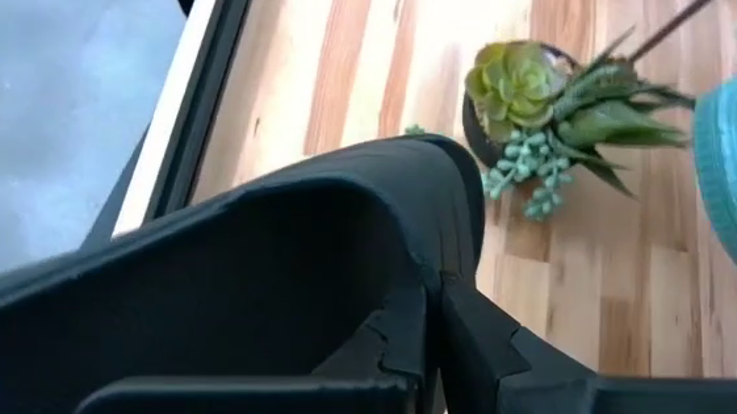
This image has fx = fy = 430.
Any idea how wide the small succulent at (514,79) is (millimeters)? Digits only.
58
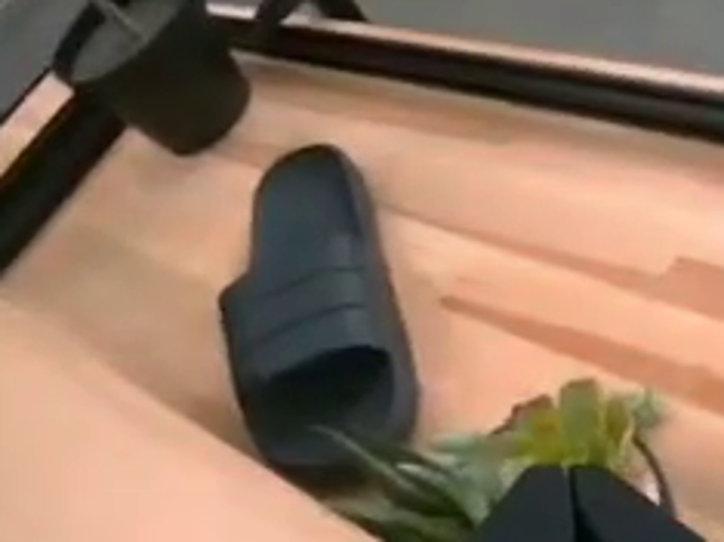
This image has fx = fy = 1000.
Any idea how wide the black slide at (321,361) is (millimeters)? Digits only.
90
